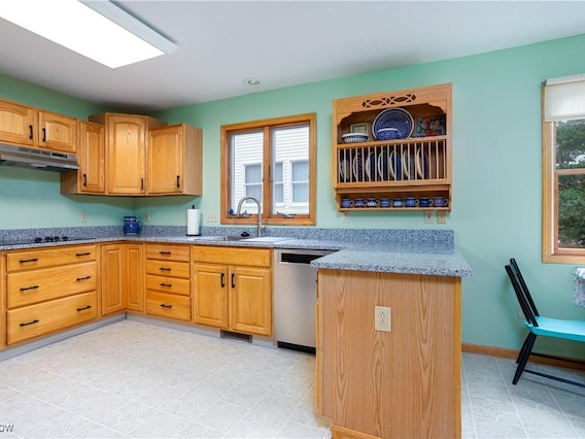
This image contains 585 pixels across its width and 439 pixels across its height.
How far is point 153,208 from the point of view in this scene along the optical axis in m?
4.14

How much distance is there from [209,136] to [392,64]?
2.11 metres

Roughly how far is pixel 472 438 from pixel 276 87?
10.6 feet

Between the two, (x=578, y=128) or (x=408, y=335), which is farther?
(x=578, y=128)

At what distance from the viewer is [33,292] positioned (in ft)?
8.83

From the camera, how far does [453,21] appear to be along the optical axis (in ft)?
7.39

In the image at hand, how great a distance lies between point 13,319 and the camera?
8.36ft

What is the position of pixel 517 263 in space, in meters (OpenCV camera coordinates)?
(1.79, 0.35, 2.61)

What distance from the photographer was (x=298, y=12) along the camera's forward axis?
2.14 m

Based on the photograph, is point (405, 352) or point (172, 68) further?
point (172, 68)

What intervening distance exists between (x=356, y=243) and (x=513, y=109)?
162 centimetres

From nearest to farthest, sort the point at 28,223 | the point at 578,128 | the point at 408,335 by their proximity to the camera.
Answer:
the point at 408,335, the point at 578,128, the point at 28,223

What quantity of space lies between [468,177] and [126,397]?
2.98 metres

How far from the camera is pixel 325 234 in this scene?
10.5 ft

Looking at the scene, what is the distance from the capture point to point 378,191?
282 centimetres

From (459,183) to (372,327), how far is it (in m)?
1.75

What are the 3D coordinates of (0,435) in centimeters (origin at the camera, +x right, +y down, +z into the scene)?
(-151, 112, 164)

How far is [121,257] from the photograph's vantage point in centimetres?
345

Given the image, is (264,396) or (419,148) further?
(419,148)

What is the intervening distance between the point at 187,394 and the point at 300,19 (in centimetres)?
259

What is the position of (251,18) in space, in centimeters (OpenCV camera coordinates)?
(-28, -137, 219)

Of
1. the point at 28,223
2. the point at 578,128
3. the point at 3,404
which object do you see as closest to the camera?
the point at 3,404

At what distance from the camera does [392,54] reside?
2.69m
